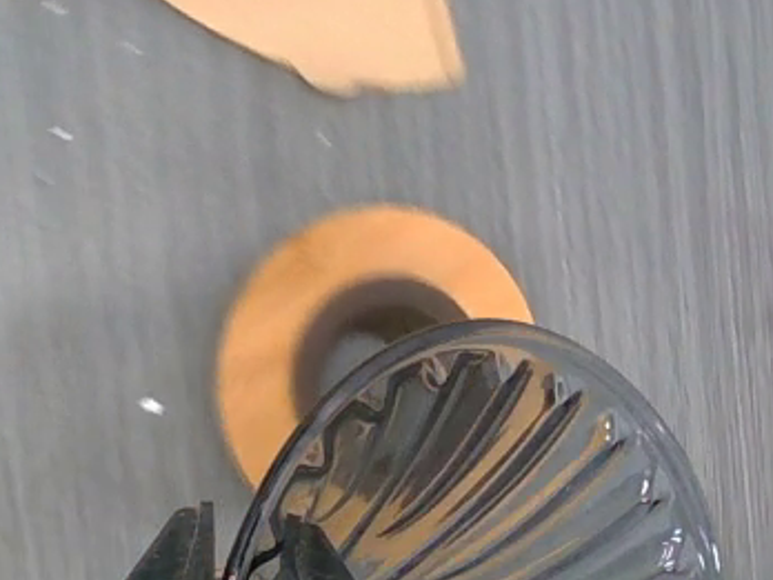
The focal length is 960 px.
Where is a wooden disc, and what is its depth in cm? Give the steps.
Location: (380, 274)
Endpoints: (218, 392), (474, 240)
Size in the image = sqrt((474 - 218)^2 + (392 - 240)^2) = 298 px
Physical size ≈ 8.9 cm
Distance from the camera = focal length * physical size / size in the image = 960 * 8.9 / 298 = 28.7 cm
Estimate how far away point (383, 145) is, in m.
0.298
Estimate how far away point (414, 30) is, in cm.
29.8
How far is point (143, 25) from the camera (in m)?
0.275
